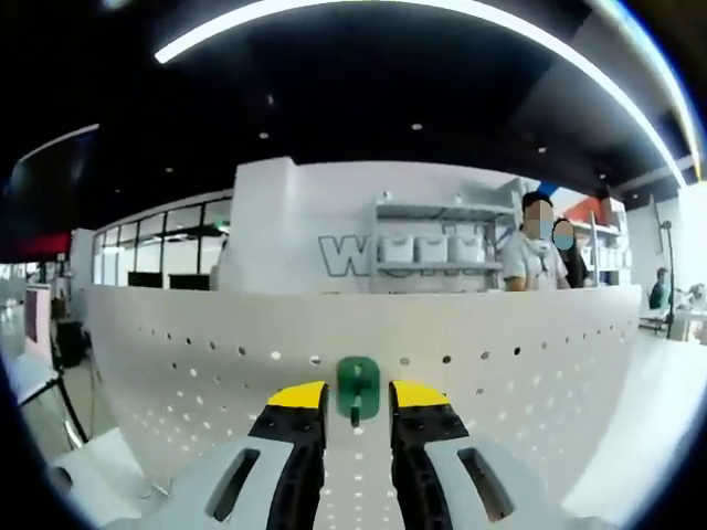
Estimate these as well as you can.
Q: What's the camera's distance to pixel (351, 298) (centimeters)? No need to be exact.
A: 13 cm
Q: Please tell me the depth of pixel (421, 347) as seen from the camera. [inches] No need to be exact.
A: 5 in
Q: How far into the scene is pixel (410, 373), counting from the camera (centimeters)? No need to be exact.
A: 13 cm
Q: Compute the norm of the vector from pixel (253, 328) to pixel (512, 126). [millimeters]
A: 2754 mm
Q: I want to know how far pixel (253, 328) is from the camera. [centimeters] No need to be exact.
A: 13 cm
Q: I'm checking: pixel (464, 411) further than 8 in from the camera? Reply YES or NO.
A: NO
